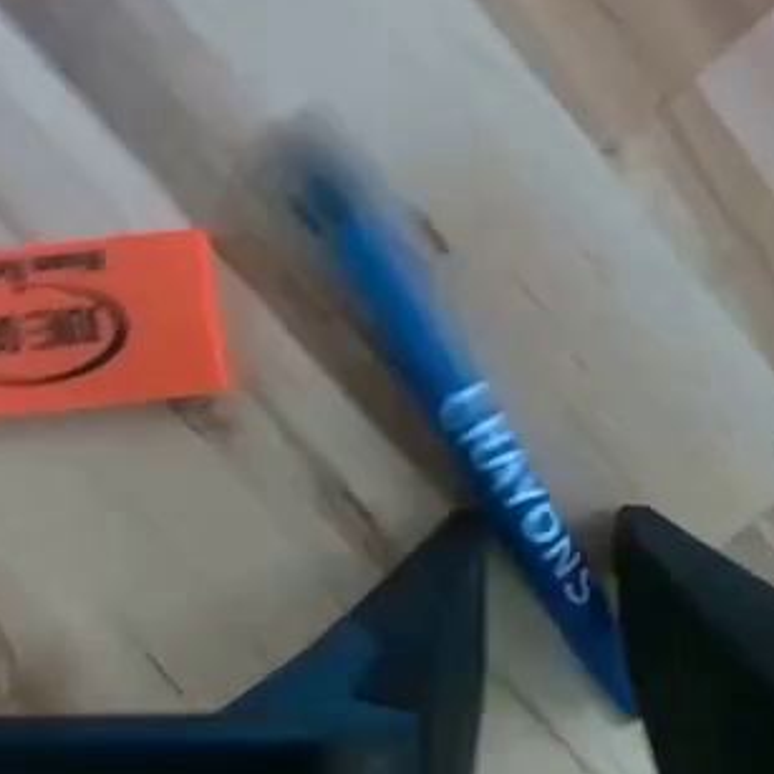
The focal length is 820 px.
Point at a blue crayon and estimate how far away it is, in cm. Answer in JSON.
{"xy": [344, 213], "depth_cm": 9.7}
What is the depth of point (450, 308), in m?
0.100
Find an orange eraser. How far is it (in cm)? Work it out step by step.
Pixel: (51, 326)
Edges: (22, 249), (41, 412)
Span in pixels = √((41 - 22)² + (412 - 249)²) = 164 px
Actual span ≈ 1.9 cm
Distance = focal length × actual span / span in pixels = 820 × 1.9 / 164 = 9.5 cm
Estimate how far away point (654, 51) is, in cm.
9.6
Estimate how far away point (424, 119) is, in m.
0.096
